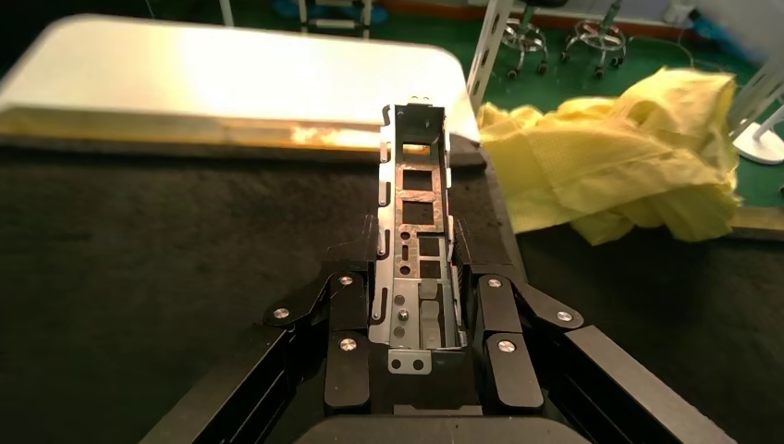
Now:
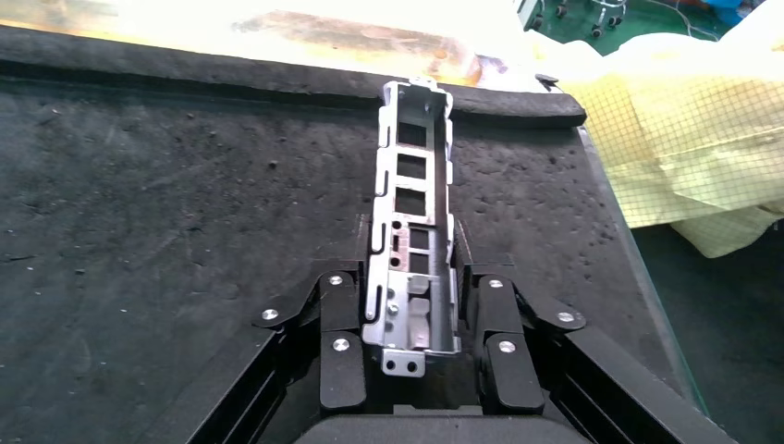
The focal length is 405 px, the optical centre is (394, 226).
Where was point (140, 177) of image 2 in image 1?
[269, 202]
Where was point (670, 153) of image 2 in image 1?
[557, 181]
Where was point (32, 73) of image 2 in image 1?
[223, 161]
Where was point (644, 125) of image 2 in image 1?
[541, 165]
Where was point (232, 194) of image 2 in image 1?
[307, 209]
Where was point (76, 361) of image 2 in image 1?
[256, 268]
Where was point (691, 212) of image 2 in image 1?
[572, 216]
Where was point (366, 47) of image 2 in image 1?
[368, 135]
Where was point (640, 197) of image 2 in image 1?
[543, 209]
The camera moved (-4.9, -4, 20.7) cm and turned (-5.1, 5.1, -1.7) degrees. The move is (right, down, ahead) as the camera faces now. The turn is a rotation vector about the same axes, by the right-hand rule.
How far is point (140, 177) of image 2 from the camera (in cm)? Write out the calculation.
Match in image 1: (269, 202)
Lens distortion: small
With the camera's turn undone = (269, 202) rotated by (5.1, -5.1, 1.7) degrees = (228, 160)
Shift in x = 228 - 140 = 88 px
Pixels from centre = 228 - 394 = -166 px
Depth = (focal length * move right - pixels from centre * move ahead) / shift = (405 * (-4.9) - (-166) * 20.7) / 88 = (-1984.5 - (-3436.2)) / 88 = 1451.7 / 88 = 16.5 cm
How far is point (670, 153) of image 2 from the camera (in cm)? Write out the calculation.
Match in image 1: (557, 181)
Lens distortion: small
With the camera's turn undone = (557, 181) rotated by (5.1, -5.1, 1.7) degrees = (520, 150)
Shift in x = 520 - 670 = -150 px
Pixels from centre = 520 - 394 = 126 px
Depth = (focal length * move right - pixels from centre * move ahead) / shift = (405 * (-4.9) - 126 * 20.7) / (-150) = (-1984.5 - 2608.2) / (-150) = -4592.7 / (-150) = 30.6 cm
